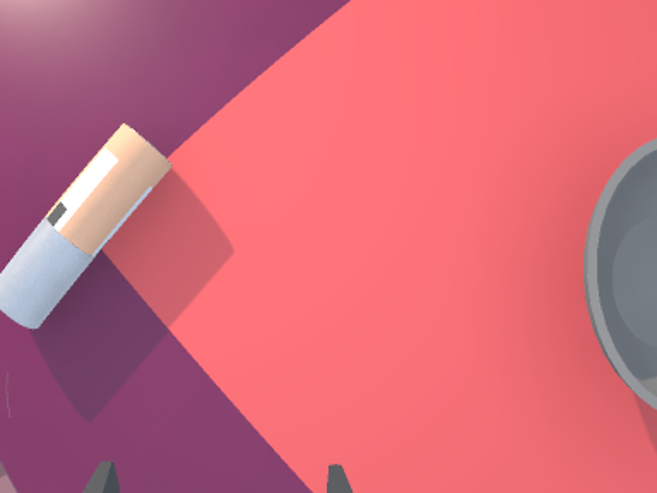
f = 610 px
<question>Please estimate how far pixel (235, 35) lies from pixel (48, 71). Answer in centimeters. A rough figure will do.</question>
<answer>About 7 centimeters.</answer>
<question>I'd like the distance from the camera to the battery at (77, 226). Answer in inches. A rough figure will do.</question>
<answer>Looks like 7 inches.</answer>
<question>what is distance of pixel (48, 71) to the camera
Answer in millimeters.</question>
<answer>201 millimeters, roughly.</answer>
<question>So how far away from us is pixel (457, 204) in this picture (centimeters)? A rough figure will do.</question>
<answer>Pixel (457, 204) sits about 19 centimeters away.</answer>
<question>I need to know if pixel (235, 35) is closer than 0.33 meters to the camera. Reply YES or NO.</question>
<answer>YES</answer>
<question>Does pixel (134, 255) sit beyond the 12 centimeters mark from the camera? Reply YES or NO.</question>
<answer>YES</answer>
